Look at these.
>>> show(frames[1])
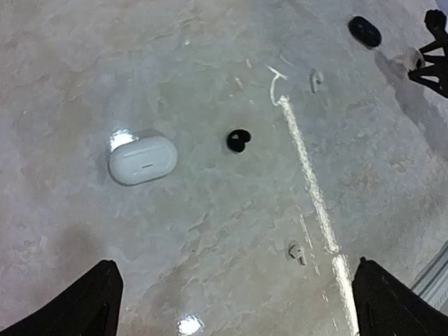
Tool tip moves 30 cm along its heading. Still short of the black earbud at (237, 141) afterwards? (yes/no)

no

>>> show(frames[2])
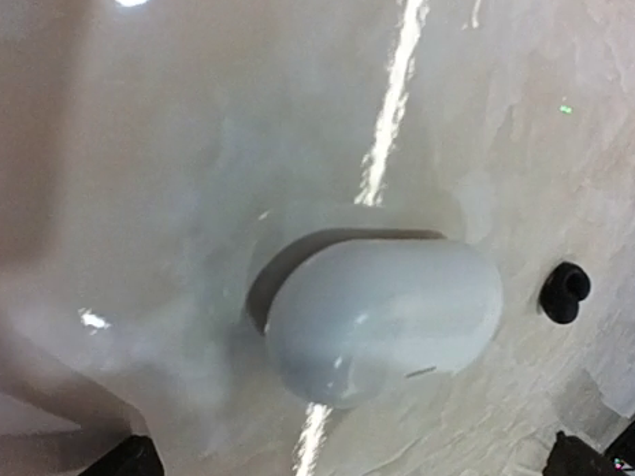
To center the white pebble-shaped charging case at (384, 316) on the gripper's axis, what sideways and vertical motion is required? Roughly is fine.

Correction is 1 cm right and 3 cm up.

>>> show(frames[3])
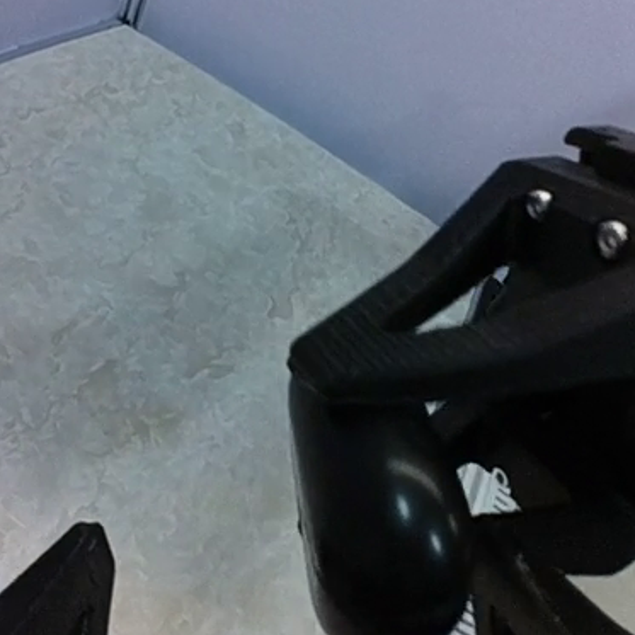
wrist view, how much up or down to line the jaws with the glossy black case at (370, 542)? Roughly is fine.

That's 1 cm up, gripper frame.

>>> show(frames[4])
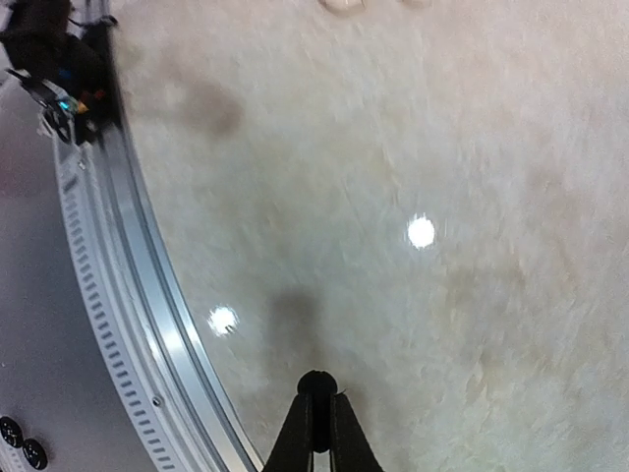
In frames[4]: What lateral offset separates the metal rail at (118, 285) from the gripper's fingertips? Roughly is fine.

Maybe 20 cm left.

